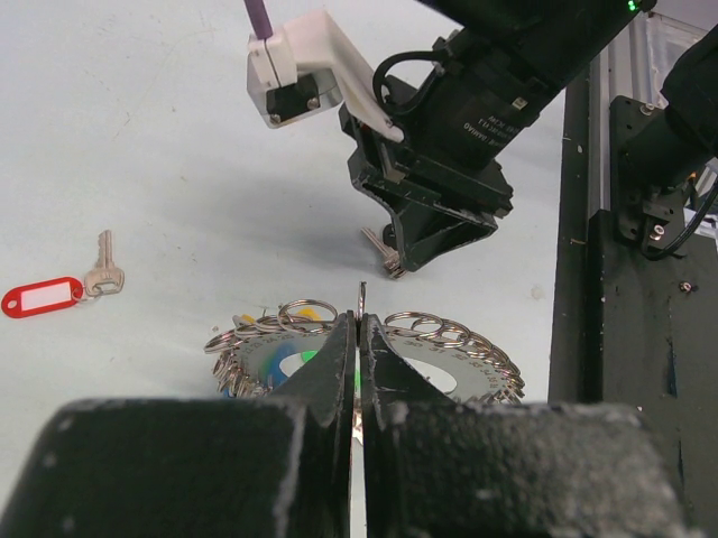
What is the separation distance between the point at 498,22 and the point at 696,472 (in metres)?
0.342

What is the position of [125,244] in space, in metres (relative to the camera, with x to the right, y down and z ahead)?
(-0.178, -0.021, 0.326)

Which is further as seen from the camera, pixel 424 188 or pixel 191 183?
pixel 191 183

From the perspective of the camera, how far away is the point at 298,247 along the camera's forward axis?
0.350 metres

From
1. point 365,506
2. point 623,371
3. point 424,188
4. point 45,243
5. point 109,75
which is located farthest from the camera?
point 109,75

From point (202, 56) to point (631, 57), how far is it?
0.516 meters

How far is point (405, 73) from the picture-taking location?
462mm

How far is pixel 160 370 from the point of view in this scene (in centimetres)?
29.1

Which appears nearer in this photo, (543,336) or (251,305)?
(251,305)

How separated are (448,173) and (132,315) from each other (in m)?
0.233

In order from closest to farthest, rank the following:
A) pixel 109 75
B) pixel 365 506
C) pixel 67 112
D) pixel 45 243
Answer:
pixel 365 506 → pixel 45 243 → pixel 67 112 → pixel 109 75

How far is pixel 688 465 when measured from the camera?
0.319 m

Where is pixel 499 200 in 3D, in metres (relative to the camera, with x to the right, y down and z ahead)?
(0.077, -0.041, 0.247)

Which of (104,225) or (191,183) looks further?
(191,183)

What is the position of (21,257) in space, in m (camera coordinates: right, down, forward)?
(-0.243, -0.011, 0.309)

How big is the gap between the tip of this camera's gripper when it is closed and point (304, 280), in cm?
19.3

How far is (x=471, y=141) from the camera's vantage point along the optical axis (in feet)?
0.732

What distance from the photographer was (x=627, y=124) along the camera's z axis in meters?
0.471

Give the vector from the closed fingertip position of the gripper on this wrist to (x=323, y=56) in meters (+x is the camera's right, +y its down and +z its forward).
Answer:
(-0.015, -0.112, 0.042)

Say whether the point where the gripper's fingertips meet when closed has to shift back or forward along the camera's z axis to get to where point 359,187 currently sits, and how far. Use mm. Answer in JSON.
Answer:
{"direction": "forward", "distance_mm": 82}

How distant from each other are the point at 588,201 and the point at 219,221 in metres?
0.358

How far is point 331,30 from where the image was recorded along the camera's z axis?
7.61 inches

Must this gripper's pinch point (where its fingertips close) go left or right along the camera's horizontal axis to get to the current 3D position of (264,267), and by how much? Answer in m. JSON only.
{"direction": "left", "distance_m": 0.074}

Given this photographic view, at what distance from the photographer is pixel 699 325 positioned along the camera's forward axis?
37.7cm

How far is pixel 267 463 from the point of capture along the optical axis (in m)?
0.032

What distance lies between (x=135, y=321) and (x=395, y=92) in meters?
0.229

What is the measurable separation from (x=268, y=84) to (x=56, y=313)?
22.7cm
